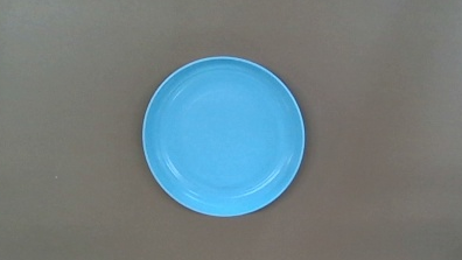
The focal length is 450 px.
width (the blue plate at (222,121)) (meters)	0.199
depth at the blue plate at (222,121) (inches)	22.2
